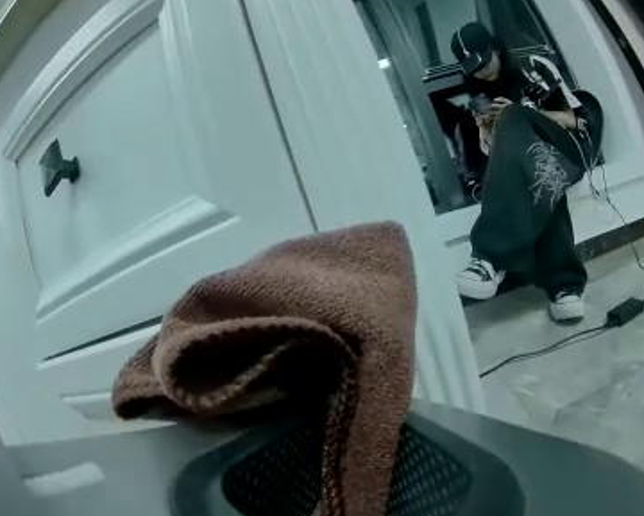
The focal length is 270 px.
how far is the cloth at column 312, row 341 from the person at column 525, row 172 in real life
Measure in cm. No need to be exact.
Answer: 74 cm
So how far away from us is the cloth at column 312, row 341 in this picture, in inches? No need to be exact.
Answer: 3 in
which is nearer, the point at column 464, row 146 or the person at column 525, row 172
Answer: The person at column 525, row 172
